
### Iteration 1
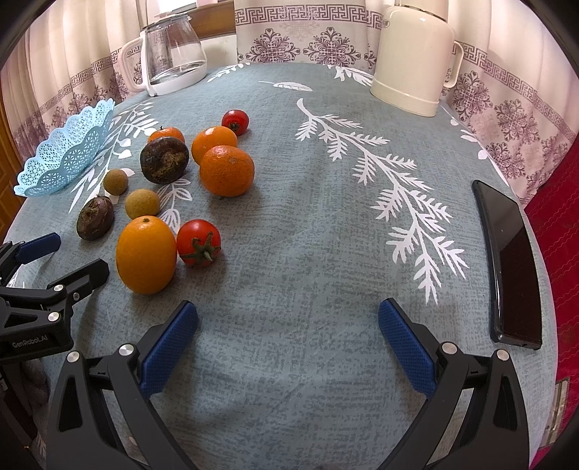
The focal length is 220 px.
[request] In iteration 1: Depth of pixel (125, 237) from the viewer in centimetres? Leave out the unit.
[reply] 9.4
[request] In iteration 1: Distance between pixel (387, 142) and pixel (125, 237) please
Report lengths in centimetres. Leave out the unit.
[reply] 24.1

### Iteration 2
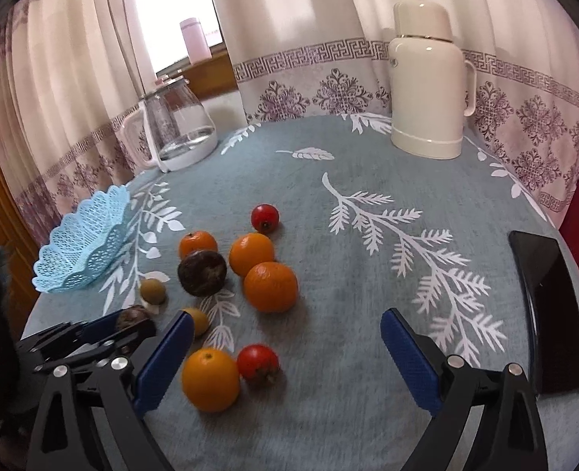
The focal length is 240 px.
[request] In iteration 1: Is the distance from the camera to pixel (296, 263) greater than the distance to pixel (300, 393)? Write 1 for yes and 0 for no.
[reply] 1
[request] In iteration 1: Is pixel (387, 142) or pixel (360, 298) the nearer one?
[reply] pixel (360, 298)
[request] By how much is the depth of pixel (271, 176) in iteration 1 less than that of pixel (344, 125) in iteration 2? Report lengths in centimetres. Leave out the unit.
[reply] 26.6
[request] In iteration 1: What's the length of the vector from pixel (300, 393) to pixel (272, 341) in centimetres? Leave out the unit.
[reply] 2.9
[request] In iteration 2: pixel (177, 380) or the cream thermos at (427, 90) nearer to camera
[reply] pixel (177, 380)
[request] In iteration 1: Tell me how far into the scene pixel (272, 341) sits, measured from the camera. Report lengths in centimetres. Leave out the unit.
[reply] 9.9
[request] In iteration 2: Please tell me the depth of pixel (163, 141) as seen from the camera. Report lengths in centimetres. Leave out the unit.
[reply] 45.2
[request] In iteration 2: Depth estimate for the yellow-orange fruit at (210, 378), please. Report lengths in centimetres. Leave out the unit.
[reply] 11.3
